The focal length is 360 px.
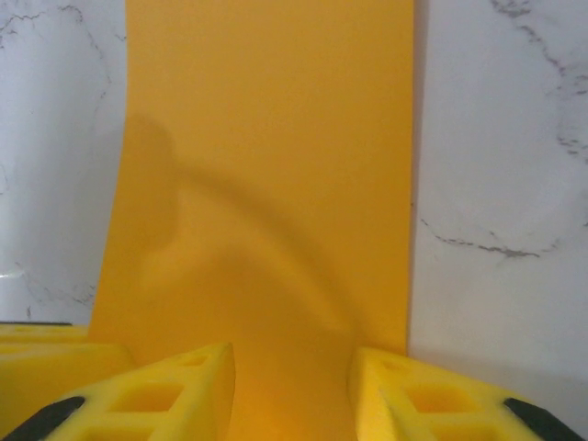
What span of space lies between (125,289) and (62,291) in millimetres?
52

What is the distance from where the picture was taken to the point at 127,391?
0.225 ft

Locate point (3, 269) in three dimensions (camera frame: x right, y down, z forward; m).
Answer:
(-0.162, 0.026, 0.200)

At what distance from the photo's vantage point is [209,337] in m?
0.12

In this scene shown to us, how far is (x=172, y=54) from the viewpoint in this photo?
0.374 ft

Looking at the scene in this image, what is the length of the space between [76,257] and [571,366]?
0.573ft

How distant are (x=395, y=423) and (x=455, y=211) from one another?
0.04m

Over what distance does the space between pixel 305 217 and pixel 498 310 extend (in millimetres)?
49

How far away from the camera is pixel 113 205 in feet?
0.45

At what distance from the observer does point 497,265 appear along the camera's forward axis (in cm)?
7.4

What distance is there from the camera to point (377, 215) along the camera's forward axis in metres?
0.09

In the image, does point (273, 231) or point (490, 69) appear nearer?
point (490, 69)

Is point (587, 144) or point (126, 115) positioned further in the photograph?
point (126, 115)

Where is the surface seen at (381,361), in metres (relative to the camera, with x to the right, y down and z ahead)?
(0.019, 0.031, 0.080)

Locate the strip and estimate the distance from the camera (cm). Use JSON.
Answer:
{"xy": [266, 165], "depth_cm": 10.0}

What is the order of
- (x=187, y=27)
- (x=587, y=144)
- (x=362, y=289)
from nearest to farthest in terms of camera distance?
(x=587, y=144) → (x=362, y=289) → (x=187, y=27)

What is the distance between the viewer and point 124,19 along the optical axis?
12.6 centimetres

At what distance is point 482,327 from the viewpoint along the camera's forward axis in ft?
0.25
